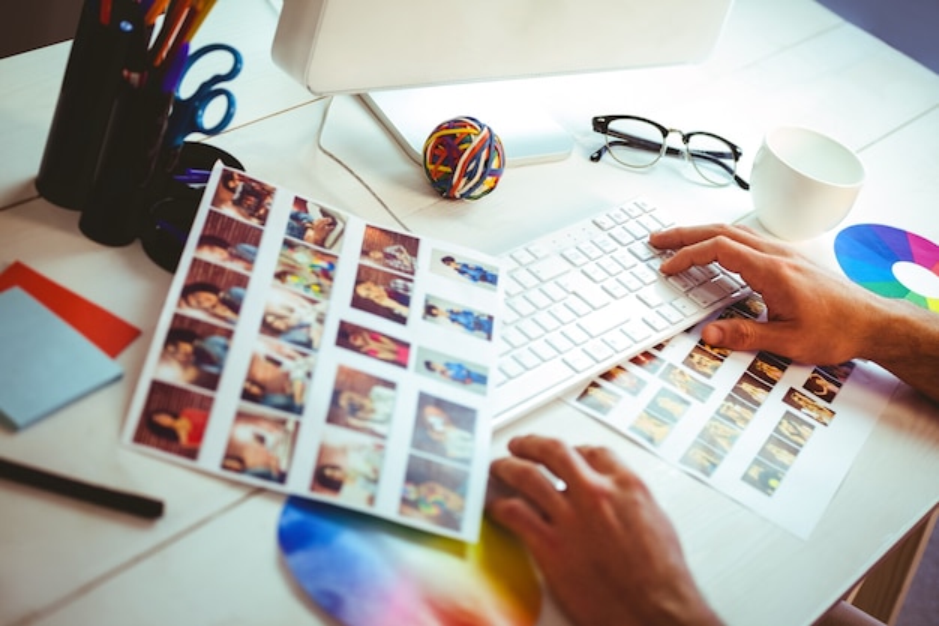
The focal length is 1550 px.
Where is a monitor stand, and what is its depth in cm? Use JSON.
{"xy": [477, 104], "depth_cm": 130.1}
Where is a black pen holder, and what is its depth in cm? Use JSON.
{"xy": [126, 165], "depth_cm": 104.6}
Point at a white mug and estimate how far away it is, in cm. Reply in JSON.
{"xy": [803, 182], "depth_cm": 125.2}
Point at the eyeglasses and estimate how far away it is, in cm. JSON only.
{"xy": [654, 146], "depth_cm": 135.1}
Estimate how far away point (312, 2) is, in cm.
109.1
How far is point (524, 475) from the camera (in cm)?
100.5
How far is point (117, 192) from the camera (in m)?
1.06
